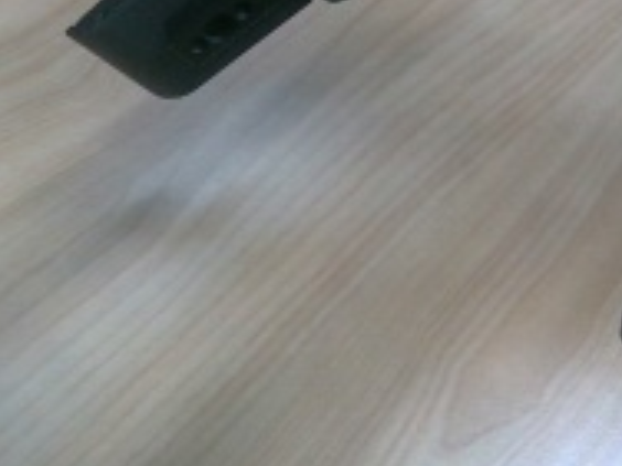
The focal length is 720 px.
1. From where this photo was taken, how far away is pixel (150, 163)?
1. 0.250 m
2. 0.351 m
1
2. what is distance of pixel (590, 385) to the camera
1. 0.125 m
2. 0.460 m
3. 0.065 m
4. 0.239 m
4
3. distance pixel (583, 381) and pixel (259, 305)
1. 0.022 m
2. 0.047 m
3. 0.104 m
3
4. How far into the scene is pixel (583, 381), counting from the camera?
1. 0.240 m
2. 0.143 m
3. 0.085 m
1
